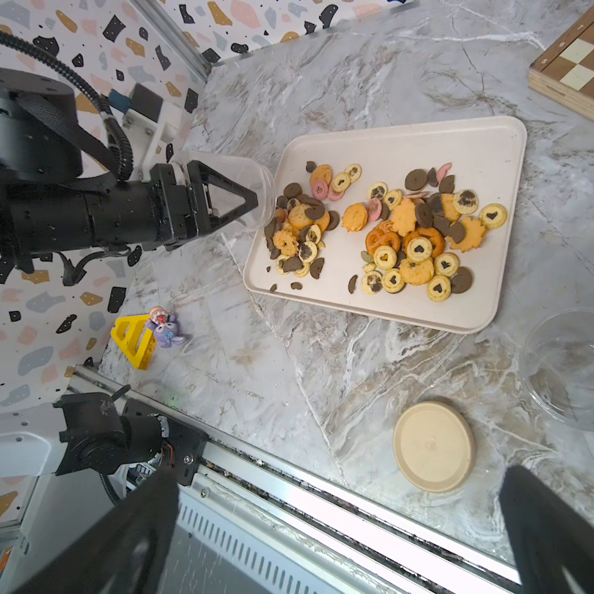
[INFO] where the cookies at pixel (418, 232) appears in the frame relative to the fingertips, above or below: above
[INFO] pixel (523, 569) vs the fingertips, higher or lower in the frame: lower
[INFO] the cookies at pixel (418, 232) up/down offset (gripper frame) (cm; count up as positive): -3.4
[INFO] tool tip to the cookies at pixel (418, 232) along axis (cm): 34.8
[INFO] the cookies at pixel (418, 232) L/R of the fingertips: right
